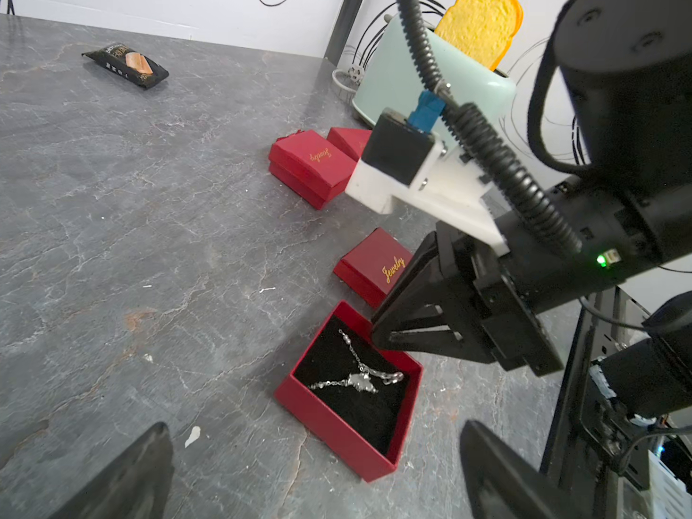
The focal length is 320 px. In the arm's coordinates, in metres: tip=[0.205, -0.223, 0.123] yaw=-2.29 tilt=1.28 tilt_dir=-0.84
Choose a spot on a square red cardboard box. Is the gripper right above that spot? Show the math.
Square red cardboard box: pixel (304, 154)
Spot straight below the gripper: (231, 505)
Gap right in the image ≈ 0.017 m
Gap up in the image ≈ 0.304 m
Image right, in the arm's axes = (cos(yaw), sin(yaw)) = (cos(-2.29), sin(-2.29)) = (-0.659, -0.752)
Image up, in the arm's axes = (-sin(yaw), cos(yaw)) = (0.752, -0.659)
Move = gap right · image right + gap up · image up = 0.017 · (-0.659, -0.752) + 0.304 · (0.752, -0.659) = (0.217, -0.213) m
Goal = tip + move = (0.205, -0.223) + (0.217, -0.213) = (0.422, -0.436) m
Distance to move = √(0.217² + (-0.213)²) = 0.304 m
Lined up (within 0.02 m)? 0.304 ≥ 0.02, so no
